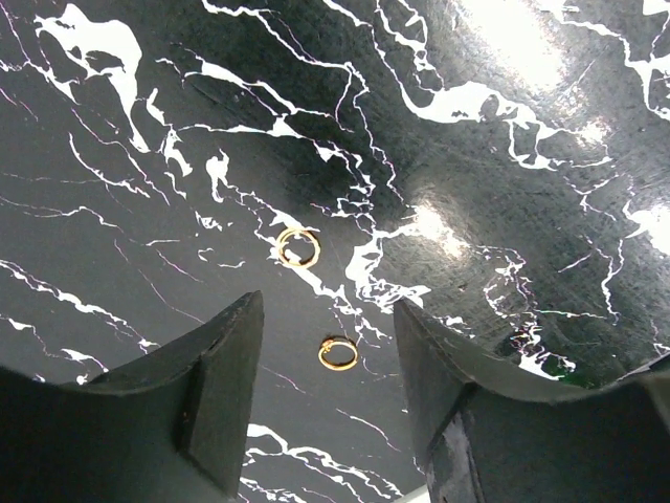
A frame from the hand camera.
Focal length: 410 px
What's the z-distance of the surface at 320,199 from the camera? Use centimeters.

about 18.1 cm

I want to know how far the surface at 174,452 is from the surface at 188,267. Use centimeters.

about 14.5 cm

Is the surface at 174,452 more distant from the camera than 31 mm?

yes

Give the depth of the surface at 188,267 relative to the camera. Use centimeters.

about 20.2 cm

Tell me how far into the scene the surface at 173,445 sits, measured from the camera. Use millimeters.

about 67 mm

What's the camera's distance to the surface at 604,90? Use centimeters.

about 15.4 cm

